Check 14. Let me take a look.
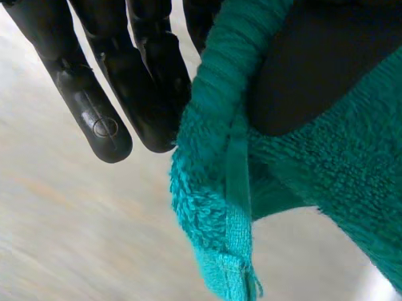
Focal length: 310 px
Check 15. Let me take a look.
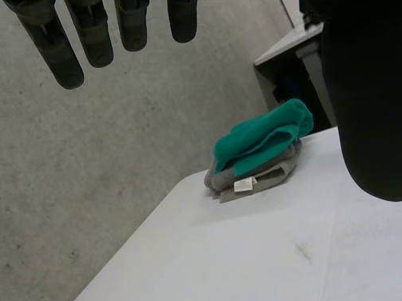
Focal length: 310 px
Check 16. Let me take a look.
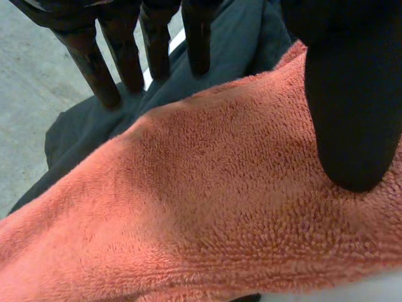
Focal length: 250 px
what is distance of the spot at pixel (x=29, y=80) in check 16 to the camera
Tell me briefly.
Depth: 51 centimeters.
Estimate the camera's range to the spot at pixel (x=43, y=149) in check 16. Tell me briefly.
53 centimeters from the camera.
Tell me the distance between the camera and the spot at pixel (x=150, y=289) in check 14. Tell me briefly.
Estimated at 55 centimeters.
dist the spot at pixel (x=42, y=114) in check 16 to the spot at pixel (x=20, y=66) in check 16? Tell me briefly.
approx 10 centimeters
